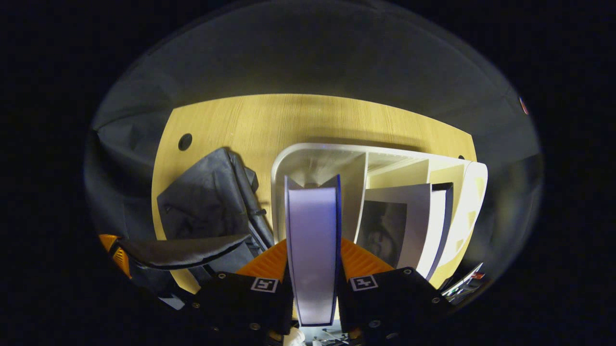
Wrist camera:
From the lens, the spot at pixel (x=255, y=94) is about 13 inches away.
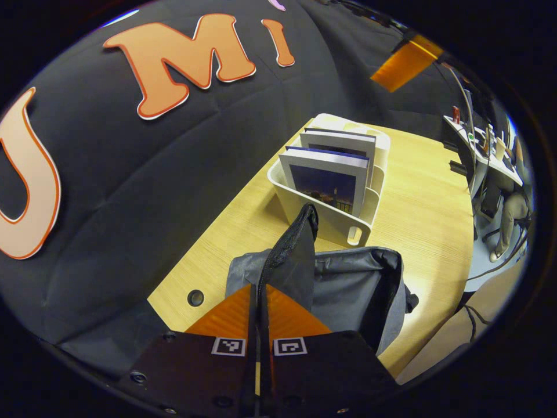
From the lens, the spot at pixel (x=114, y=222) is about 10 inches away.
